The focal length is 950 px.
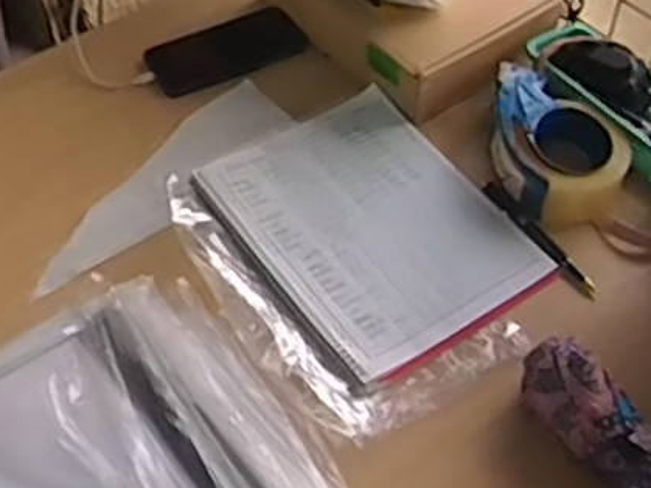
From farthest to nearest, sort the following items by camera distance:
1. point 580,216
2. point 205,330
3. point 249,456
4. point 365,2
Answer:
point 365,2 > point 580,216 > point 205,330 > point 249,456

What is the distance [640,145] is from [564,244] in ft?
0.429

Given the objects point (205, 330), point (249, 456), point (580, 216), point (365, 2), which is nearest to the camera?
point (249, 456)

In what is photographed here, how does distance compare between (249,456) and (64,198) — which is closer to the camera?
(249,456)

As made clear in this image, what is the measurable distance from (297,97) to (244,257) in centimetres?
24.4

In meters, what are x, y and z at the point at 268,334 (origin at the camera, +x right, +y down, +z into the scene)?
(-0.047, 0.076, 0.804)

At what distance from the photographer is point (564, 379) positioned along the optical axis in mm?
742

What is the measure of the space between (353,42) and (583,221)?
32.1 centimetres

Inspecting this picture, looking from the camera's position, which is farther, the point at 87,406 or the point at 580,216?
the point at 580,216

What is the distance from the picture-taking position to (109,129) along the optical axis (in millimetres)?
983

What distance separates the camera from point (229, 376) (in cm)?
76.3

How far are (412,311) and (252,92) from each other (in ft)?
1.085

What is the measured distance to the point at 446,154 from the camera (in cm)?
100.3

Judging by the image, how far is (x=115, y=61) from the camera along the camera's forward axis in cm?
105.4

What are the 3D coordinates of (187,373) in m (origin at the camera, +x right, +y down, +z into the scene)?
(-0.106, 0.100, 0.749)

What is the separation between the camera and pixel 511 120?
924 mm

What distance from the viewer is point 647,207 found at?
3.045 feet

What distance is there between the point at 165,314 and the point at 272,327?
88 millimetres

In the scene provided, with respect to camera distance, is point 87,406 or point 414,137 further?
point 414,137

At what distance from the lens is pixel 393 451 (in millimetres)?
749

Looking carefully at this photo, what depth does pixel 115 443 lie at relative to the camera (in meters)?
0.724

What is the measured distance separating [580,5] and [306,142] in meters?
0.339

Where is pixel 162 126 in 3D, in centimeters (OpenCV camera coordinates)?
(-16.6, -12.0, 98.7)
